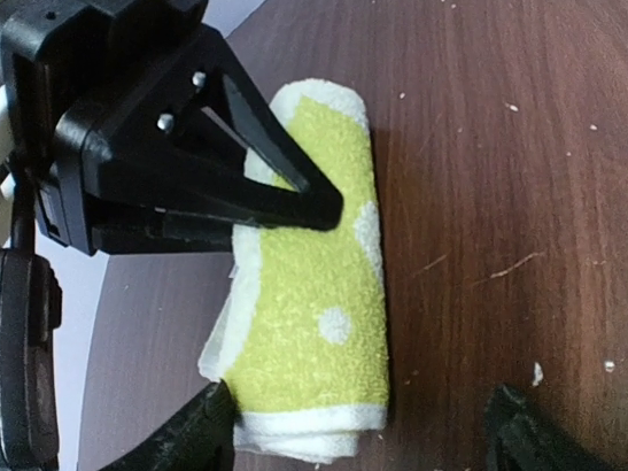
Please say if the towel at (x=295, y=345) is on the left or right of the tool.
left
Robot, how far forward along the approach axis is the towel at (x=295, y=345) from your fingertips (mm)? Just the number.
11
